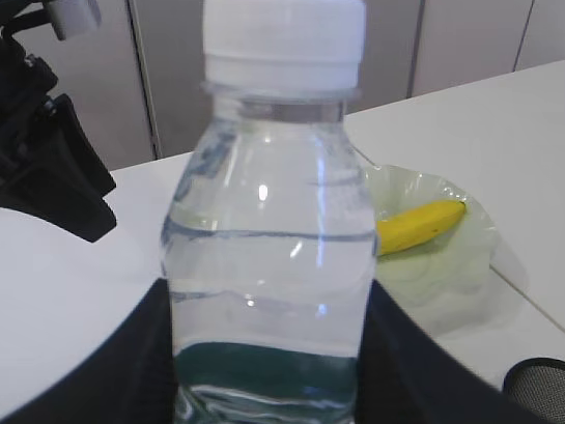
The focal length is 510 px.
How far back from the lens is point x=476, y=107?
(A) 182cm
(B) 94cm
B

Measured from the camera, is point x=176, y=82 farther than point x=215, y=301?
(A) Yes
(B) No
A

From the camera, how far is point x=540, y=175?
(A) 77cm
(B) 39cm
A

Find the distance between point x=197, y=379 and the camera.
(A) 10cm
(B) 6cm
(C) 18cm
A

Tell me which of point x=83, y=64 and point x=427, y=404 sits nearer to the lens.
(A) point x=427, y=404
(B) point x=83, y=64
A

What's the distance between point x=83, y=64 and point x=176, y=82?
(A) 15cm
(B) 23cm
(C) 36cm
B

